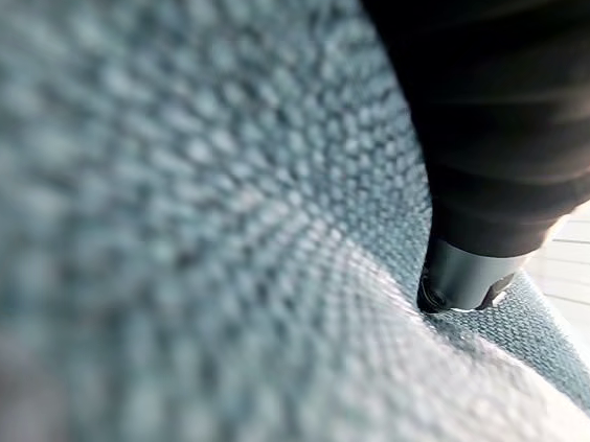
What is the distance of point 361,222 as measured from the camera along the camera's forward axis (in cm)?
6.5

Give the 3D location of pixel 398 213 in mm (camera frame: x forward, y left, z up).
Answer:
(71, -22, 1)

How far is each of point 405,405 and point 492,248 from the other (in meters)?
0.044

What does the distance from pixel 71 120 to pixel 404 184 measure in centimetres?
5.9

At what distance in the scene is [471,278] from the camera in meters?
0.082

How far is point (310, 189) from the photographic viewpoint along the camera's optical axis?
0.184 ft

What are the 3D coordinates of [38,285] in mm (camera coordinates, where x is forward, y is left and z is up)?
(33, 27, -7)

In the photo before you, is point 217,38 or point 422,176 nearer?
point 217,38

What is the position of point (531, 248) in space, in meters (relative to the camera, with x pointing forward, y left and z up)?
(0.076, -0.054, -0.006)

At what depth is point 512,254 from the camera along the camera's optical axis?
7.6 centimetres

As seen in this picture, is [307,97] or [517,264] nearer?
[307,97]

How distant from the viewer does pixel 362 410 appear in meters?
0.044

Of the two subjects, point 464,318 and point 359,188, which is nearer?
point 359,188

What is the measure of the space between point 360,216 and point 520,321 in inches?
2.73

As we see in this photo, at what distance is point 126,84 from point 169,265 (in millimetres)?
21

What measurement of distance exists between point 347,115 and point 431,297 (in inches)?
2.54

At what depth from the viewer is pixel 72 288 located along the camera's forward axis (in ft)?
0.110

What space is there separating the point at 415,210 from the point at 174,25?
57mm

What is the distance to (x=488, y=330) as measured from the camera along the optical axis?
0.306 feet

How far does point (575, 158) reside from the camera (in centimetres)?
5.2

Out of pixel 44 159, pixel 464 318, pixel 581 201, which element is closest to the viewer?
pixel 44 159

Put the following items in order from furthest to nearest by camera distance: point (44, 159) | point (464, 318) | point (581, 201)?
point (464, 318) → point (581, 201) → point (44, 159)

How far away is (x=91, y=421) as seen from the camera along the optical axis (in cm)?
2.9
